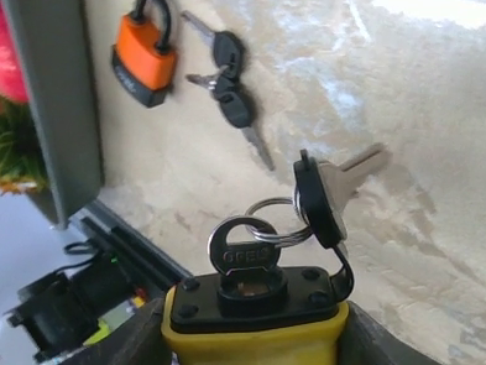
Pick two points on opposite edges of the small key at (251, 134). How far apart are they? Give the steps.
True size ~ 5.1 cm
Edges: (229, 90), (268, 168)
Size in the image = sqrt((268 - 229)**2 + (168 - 90)**2) = 87 px
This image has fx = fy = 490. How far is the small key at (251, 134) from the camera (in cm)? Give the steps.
Depth = focal length * true size / size in the image = 490 * 5.1 / 87 = 28.7 cm
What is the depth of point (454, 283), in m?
0.235
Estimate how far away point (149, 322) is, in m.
0.116
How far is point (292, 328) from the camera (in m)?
0.120
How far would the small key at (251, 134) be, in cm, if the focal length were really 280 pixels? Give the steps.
Depth = focal length * true size / size in the image = 280 * 5.1 / 87 = 16.4 cm
